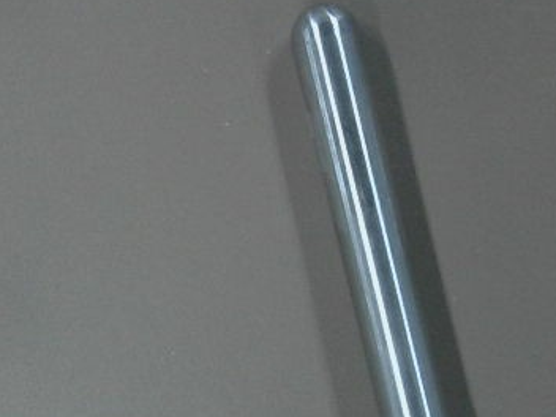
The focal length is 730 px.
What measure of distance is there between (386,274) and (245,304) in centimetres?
5.5

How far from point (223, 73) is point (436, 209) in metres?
0.095

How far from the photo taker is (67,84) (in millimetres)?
268

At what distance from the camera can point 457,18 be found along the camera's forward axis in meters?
0.274

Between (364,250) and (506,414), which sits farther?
(506,414)

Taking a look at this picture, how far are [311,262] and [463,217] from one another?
0.060 m

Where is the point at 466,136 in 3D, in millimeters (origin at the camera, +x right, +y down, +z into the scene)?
(71, -27, 277)

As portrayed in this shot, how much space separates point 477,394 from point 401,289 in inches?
2.31

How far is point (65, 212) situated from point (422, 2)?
0.153 meters

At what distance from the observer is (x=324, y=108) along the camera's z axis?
0.846ft

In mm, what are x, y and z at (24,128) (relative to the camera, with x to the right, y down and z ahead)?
(-92, -29, 268)

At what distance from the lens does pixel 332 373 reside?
0.281 m

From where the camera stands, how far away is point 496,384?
28.5 centimetres

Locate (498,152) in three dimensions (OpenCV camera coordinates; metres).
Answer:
(0.083, -0.021, 0.278)

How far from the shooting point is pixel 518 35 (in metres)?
0.276

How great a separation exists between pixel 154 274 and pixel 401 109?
11.1 centimetres

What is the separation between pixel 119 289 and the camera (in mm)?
274

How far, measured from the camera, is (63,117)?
268 mm

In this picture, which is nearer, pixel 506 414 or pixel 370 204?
pixel 370 204

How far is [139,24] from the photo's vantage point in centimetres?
26.8
